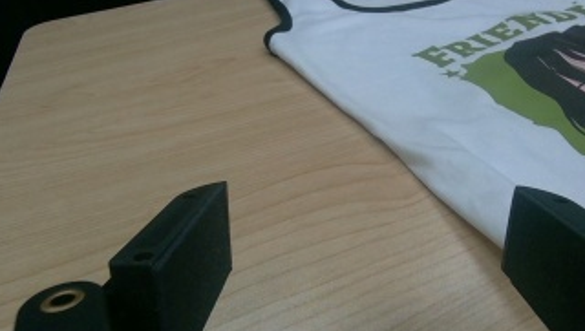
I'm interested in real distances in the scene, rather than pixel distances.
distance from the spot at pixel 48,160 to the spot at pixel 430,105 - 0.214 m.
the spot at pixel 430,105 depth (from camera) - 0.217 m.
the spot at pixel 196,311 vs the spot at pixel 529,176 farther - The spot at pixel 529,176.
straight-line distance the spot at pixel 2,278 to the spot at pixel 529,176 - 0.221 m.
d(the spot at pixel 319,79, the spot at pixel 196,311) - 0.195 m.
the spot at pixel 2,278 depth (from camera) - 0.168 m.
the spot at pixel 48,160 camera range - 0.231 m.
